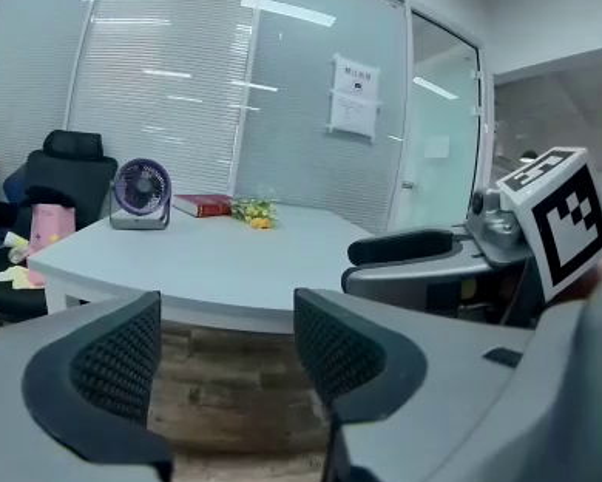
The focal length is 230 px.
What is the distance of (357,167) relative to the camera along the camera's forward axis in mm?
1509

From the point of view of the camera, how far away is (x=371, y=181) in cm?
157.5

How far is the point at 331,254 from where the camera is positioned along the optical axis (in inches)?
28.32

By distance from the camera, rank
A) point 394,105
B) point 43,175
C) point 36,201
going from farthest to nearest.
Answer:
1. point 394,105
2. point 43,175
3. point 36,201

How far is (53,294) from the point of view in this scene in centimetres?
29.3

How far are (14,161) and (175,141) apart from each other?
4.027ft

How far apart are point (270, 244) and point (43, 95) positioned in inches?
67.02

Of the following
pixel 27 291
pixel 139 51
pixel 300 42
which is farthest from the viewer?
pixel 300 42

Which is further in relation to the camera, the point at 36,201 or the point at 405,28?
the point at 405,28

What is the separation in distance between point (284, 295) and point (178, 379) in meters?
0.894

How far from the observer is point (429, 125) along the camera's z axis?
168.1 cm

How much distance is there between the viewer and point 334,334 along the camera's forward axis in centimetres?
8.2

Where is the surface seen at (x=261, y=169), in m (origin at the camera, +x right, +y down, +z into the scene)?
(-0.219, -0.417, 1.312)

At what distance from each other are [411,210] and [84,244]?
1992 mm

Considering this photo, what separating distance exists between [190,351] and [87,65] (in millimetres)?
1799

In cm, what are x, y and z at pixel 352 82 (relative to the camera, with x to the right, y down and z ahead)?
(38.8, -97.6, 131.3)

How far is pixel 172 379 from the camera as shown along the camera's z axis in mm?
927

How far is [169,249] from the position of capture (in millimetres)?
486

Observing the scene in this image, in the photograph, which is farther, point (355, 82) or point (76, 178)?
point (355, 82)

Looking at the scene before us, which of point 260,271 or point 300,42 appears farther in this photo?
point 300,42

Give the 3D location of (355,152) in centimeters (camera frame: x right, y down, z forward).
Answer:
(37.3, -55.3, 147.3)

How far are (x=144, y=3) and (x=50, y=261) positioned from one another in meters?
1.602

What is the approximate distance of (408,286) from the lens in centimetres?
15.3
